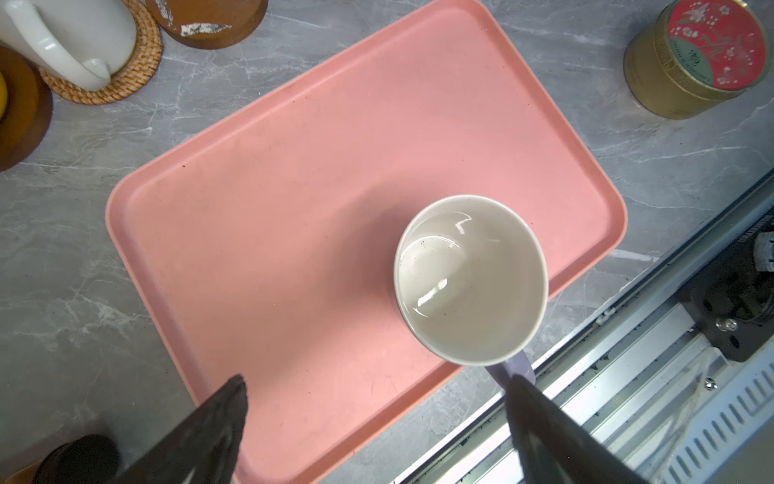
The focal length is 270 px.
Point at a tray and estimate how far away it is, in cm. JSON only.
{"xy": [293, 188], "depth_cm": 23.9}
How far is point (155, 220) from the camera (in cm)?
22.9
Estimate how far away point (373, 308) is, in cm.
22.8
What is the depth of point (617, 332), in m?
0.243
